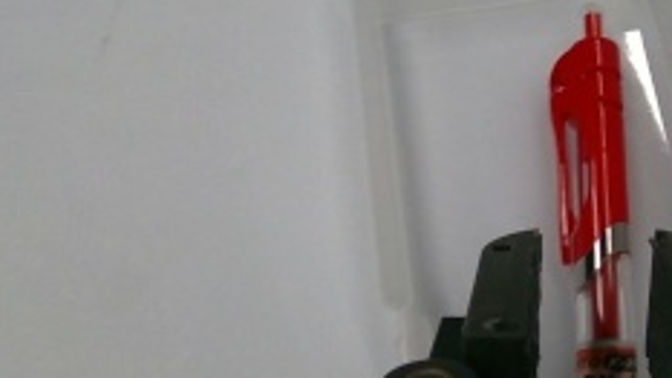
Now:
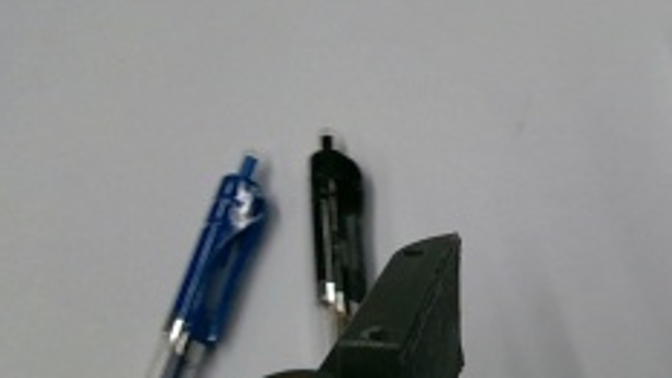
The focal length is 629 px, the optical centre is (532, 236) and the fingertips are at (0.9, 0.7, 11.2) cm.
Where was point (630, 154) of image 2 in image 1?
[248, 63]
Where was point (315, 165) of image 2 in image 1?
out of view
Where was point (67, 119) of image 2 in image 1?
out of view
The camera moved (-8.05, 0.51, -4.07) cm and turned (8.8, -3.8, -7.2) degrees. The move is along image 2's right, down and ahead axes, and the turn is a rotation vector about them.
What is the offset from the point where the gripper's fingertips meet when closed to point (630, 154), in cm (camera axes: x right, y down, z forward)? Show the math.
Match in image 1: (248, 63)
Lens distortion: small
Corrected for the turn = (248, 63) rotated by (-8.8, 3.8, 7.2) degrees = (322, 137)
Shift in x = 322 − 630 = -308 px
Pixels from centre = 322 − 532 = -210 px
Depth = (focal length × move right − pixels from centre × move ahead) / shift = (629 × (-8.05) − (-210) × (-4.07)) / (-308) = (-5063.45 − 854.7) / (-308) = -5918.15 / (-308) = 19.2 cm
Right of the camera = (x − centre x) × depth / focal length = (630 − 532) × 19.2 / 629 = 3.0 cm
Down from the camera = (y − centre y) × depth / focal length = (154 − 236) × 19.2 / 629 = -2.5 cm
From the fingertips = (right, down, depth) − fingertips = (3.0, -2.5, 19.2) − (0.9, 0.7, 11.2) = (2.1, -3.2, 8.0) cm
Between the fingers? no
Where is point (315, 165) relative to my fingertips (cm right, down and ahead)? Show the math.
Match in image 1: out of view, so can't triangulate
Depth ≈ 18.8 cm
Right of the camera = (x − centre x) × depth / focal length = (315 − 532) × 18.8 / 629 = -6.5 cm
Down from the camera = (y − centre y) × depth / focal length = (165 − 236) × 18.8 / 629 = -2.1 cm
From the fingertips = (right, down, depth) − fingertips = (-6.5, -2.1, 18.8) − (0.9, 0.7, 11.2) = (-7.4, -2.8, 7.6) cm
Between the fingers? no
